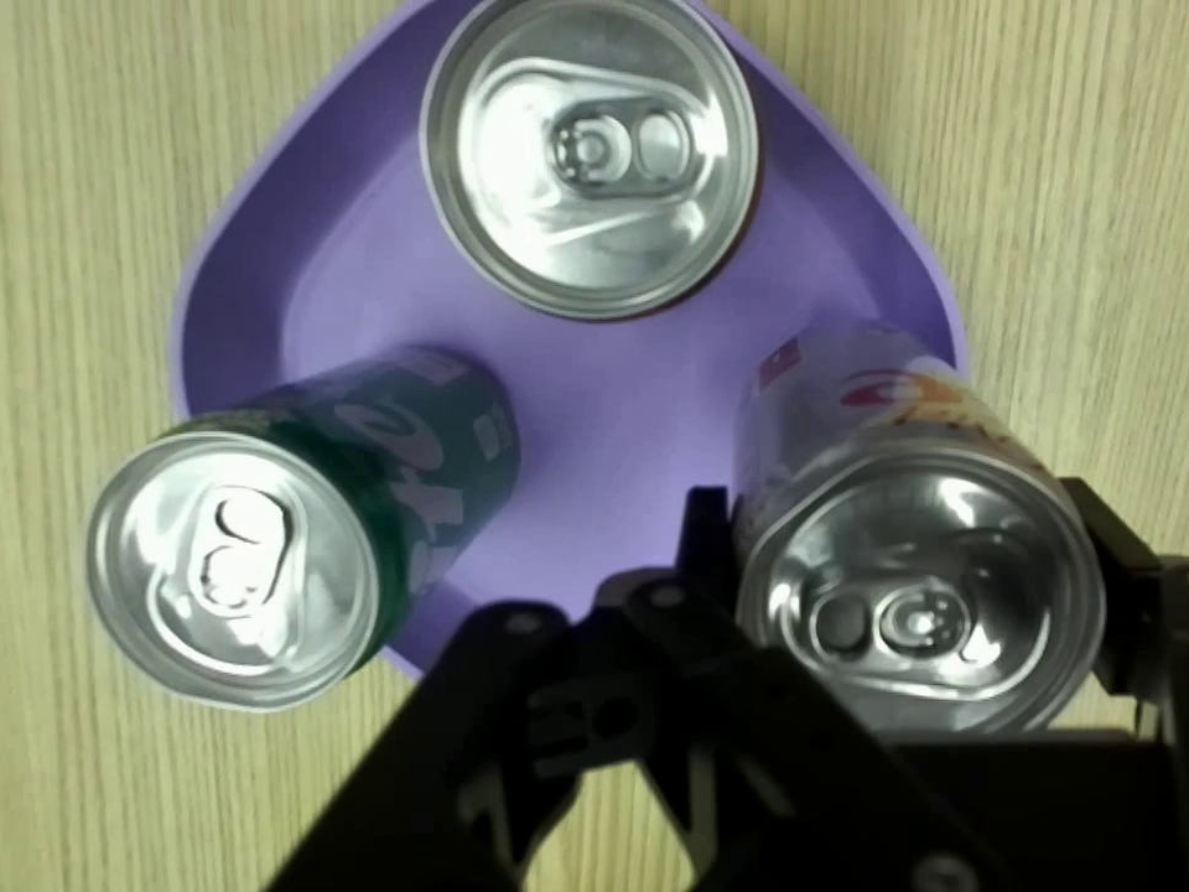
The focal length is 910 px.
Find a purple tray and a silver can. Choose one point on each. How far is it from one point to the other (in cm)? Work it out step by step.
Purple tray: pixel (328, 276), depth ≈ 25.8 cm
Silver can: pixel (587, 122), depth ≈ 14.9 cm
Offset in the image plane ≈ 8.9 cm
Depth offset = 25.8 - 14.9 = 10.9 cm
Total distance = √(offset in the image plane² + depth offset²) = √(8.9² + 10.9²) = 14.1 cm
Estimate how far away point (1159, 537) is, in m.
0.280
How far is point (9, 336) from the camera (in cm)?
26.3
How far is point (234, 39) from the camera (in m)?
0.244
